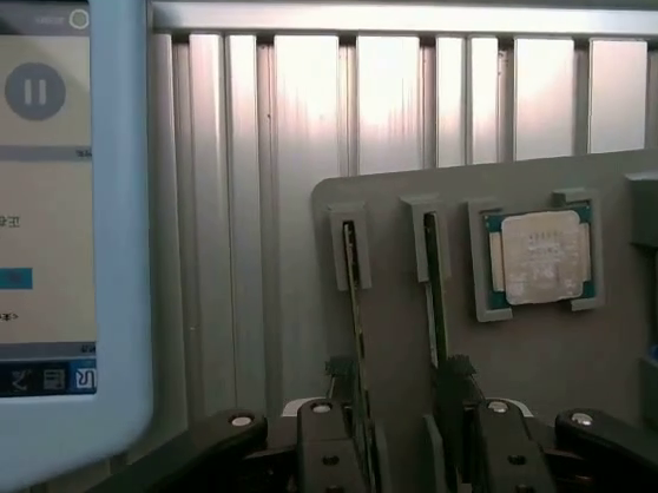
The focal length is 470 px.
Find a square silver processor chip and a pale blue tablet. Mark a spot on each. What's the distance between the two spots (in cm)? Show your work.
Square silver processor chip: pixel (546, 244), depth ~ 21.9 cm
Pale blue tablet: pixel (74, 227), depth ~ 19.2 cm
Offset across the image ~ 20.6 cm
Depth offset = 21.9 - 19.2 = 2.7 cm
Straight-line distance = sqrt(offset across the image**2 + depth offset**2) = sqrt(20.6**2 + 2.7**2) = 20.8 cm
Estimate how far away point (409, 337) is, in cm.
23.0
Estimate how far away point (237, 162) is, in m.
0.227
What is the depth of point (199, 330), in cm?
23.1
